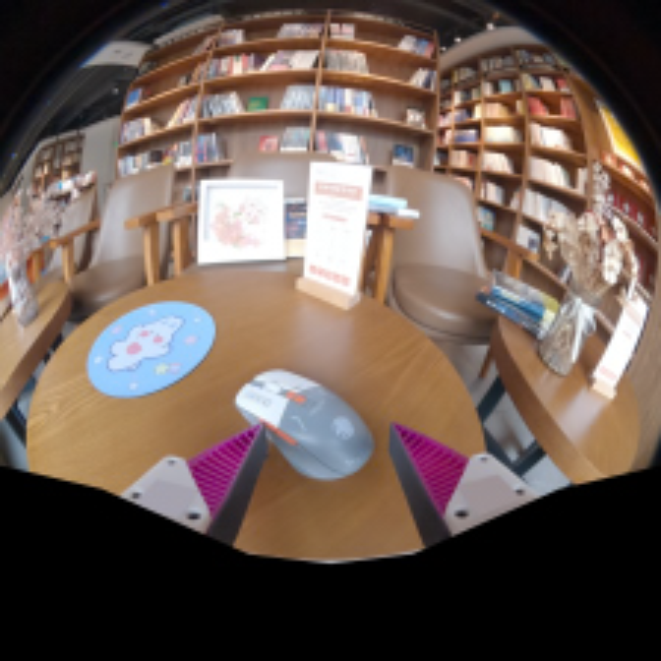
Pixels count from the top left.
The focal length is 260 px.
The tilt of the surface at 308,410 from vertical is 87°.
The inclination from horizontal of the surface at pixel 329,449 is 39°.
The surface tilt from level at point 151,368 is 1°.
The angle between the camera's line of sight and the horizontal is 35°.
